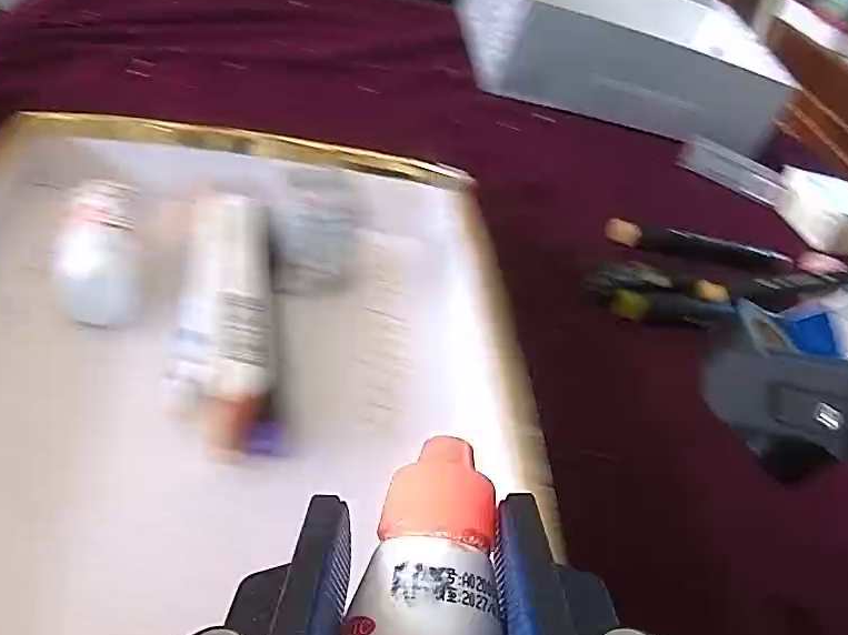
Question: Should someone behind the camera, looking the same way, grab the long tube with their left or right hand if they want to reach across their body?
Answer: right

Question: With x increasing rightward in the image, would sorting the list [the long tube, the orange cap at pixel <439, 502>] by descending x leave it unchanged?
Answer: no

